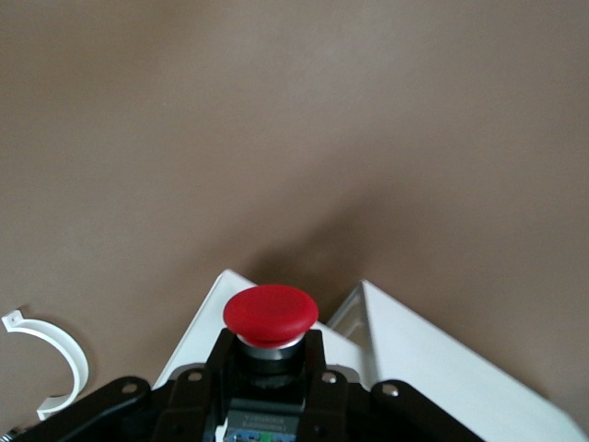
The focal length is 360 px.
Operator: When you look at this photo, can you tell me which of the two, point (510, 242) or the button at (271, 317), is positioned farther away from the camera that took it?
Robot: Point (510, 242).
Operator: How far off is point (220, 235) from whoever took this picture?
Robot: 48.5 cm.
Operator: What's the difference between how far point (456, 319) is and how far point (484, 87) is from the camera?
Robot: 8.6 cm.
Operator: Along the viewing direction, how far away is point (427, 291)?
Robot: 47.9 cm.
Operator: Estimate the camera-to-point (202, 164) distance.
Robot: 45.9 cm.
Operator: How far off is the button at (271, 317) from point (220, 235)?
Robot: 35.9 cm.
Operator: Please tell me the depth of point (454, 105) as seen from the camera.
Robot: 41.0 cm.
